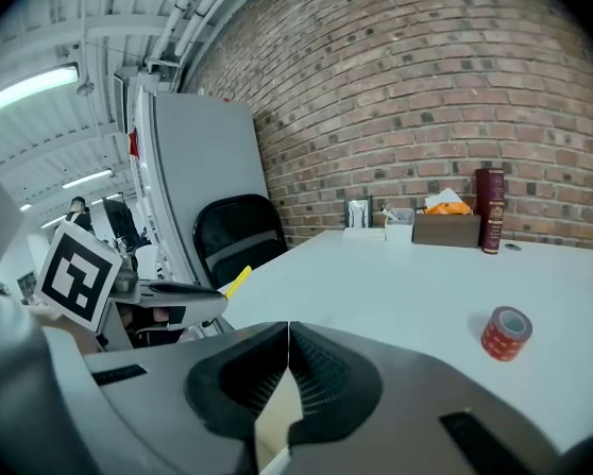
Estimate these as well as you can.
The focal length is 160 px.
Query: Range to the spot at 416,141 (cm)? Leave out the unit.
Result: 44.2
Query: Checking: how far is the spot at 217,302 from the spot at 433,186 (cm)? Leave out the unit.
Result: 69.2
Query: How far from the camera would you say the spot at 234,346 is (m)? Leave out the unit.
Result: 0.064
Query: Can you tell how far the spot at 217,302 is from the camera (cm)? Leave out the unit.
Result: 17.1
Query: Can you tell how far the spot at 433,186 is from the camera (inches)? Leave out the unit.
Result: 18.0
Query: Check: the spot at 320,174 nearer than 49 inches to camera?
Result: Yes
